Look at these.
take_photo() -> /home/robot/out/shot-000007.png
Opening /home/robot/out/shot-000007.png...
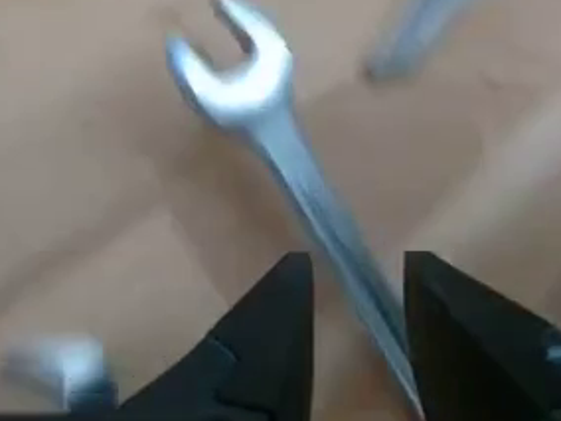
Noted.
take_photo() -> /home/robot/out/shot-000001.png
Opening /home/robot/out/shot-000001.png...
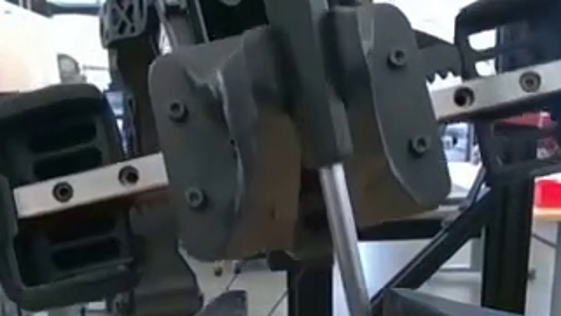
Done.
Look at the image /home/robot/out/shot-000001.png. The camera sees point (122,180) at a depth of 17 centimeters.
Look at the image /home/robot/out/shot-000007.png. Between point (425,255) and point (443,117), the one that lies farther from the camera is point (443,117).
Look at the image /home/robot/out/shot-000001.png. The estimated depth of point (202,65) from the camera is 15 centimeters.
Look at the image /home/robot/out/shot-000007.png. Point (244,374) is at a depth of 7 centimeters.
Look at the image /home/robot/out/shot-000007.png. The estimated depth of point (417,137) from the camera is 19 centimeters.
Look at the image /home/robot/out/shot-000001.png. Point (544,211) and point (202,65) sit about 213 centimeters from each other.
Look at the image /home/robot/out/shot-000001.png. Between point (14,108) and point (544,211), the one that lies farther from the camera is point (544,211).
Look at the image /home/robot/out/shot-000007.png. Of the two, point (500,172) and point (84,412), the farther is point (500,172).
